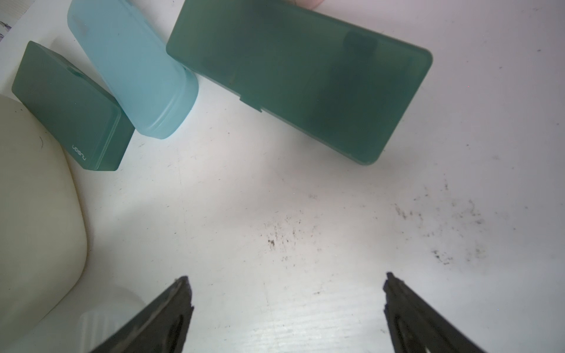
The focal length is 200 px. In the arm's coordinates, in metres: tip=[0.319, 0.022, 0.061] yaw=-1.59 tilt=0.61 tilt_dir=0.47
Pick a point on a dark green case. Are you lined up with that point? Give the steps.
Dark green case: at (300, 80)
Going straight down, the gripper lands at: (307, 253)
Offset right in the picture ≈ 0.001 m
Offset up in the picture ≈ 0.114 m
Picture right, in the arm's axes = (cos(yaw), sin(yaw)) = (cos(-1.59), sin(-1.59)) = (-0.019, -1.000)
Picture up, in the arm's axes = (-sin(yaw), cos(yaw)) = (1.000, -0.019)
Move = offset right × picture right + offset up × picture up = 0.001 × (-0.019, -1.000) + 0.114 × (1.000, -0.019) = (0.114, -0.003) m
Goal = tip + move = (0.319, 0.022) + (0.114, -0.003) = (0.433, 0.019) m
Length of the move = √(0.114² + (-0.003)²) = 0.114 m
Lined up (within 0.02 m)? 0.114 ≥ 0.02, so no
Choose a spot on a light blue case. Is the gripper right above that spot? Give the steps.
Light blue case: at (132, 71)
Going straight down, the gripper lands at: (307, 253)
Offset right in the picture ≈ -0.172 m
Offset up in the picture ≈ 0.154 m
Picture right, in the arm's axes = (cos(yaw), sin(yaw)) = (cos(-1.59), sin(-1.59)) = (-0.019, -1.000)
Picture up, in the arm's axes = (-sin(yaw), cos(yaw)) = (1.000, -0.019)
Move = offset right × picture right + offset up × picture up = -0.172 × (-0.019, -1.000) + 0.154 × (1.000, -0.019) = (0.157, 0.169) m
Goal = tip + move = (0.319, 0.022) + (0.157, 0.169) = (0.476, 0.191) m
Length of the move = √(0.157² + 0.169²) = 0.231 m
Lined up (within 0.02 m)? 0.231 ≥ 0.02, so no
